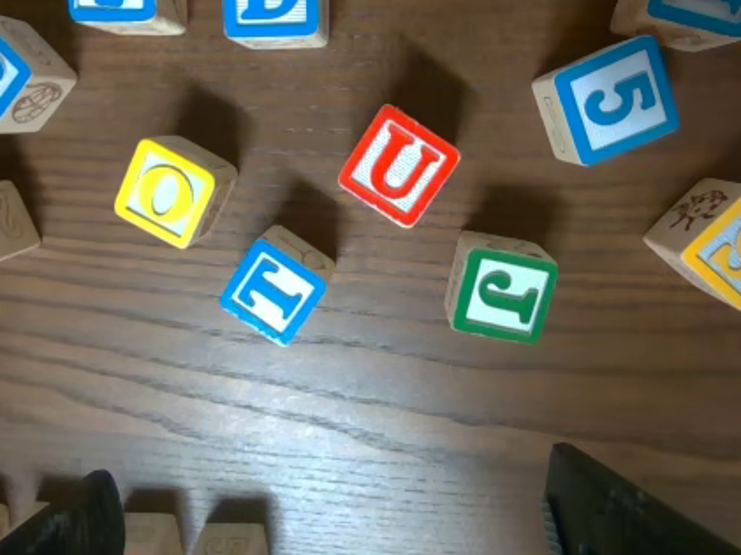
left/right + up/down from the gripper axis to the yellow-faced cube at 729,236
Answer in a sentence. Move 12.9 centimetres to the right and 1.3 centimetres up to align with the yellow-faced cube at 729,236.
Camera frame question: should the TCP go up or down to point at the red-framed cube at 400,164? Tell me briefly. Needs to go up.
How far sideways must you move the gripper to be aligned with the red-framed cube at 400,164? Tell me briefly. For the red-framed cube at 400,164: 2.7 centimetres to the right.
How much reach is still needed along the approach axis to get level with the yellow-faced cube at 729,236? Tell me briefly. 9.8 centimetres from the fingertips.
